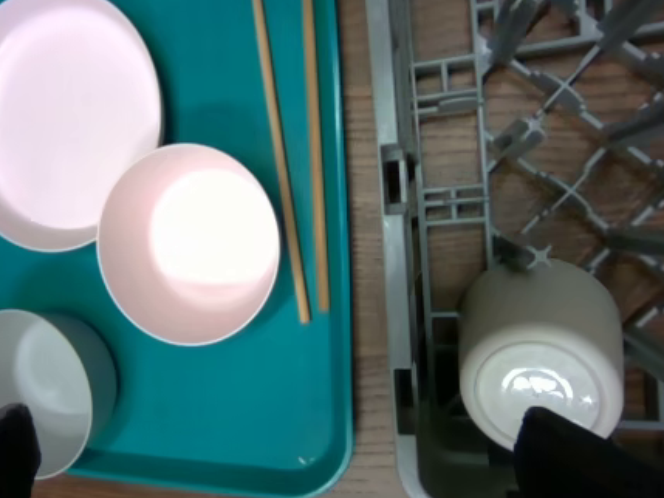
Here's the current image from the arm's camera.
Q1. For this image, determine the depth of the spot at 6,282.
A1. Depth: 0.372 metres.

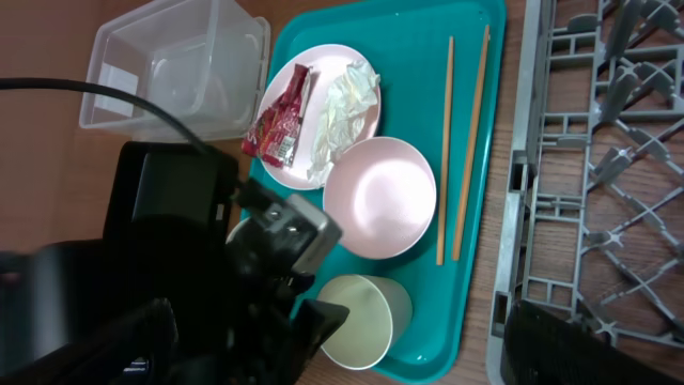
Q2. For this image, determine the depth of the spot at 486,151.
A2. Depth: 0.325 metres.

